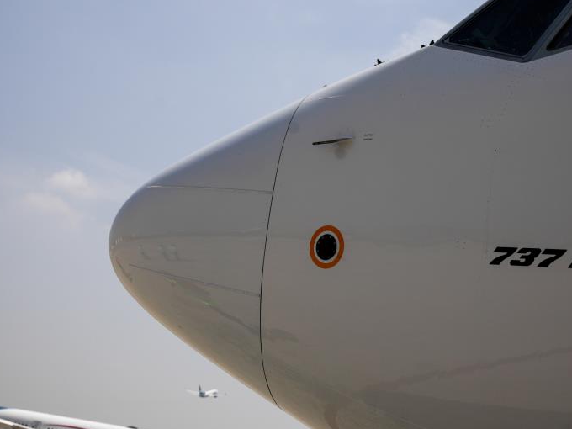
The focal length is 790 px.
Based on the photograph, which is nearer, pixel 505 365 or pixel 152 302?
pixel 505 365

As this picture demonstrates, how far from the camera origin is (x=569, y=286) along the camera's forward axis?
134 inches

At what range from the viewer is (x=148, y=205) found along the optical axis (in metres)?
4.81

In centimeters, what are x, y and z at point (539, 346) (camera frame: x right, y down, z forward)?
(113, 59, 346)

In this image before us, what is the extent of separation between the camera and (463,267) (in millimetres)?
3675

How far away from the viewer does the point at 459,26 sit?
4454mm

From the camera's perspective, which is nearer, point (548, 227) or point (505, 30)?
point (548, 227)

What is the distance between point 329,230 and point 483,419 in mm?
1210

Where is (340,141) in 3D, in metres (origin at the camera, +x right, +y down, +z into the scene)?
(0.30, -0.40, 4.31)

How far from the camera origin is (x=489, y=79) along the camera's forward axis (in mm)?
3996

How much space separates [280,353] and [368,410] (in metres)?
0.55

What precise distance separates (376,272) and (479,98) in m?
1.03

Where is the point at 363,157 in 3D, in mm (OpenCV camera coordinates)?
(416, -303, 4195)

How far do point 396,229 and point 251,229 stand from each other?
2.75 ft

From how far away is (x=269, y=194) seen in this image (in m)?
4.37

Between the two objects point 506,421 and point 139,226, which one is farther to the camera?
point 139,226

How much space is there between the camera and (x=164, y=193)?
4797 millimetres

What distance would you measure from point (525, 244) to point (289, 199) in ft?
4.35

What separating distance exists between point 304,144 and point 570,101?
1.47 meters

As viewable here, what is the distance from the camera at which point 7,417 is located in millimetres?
51442

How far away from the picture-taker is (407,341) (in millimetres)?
3780
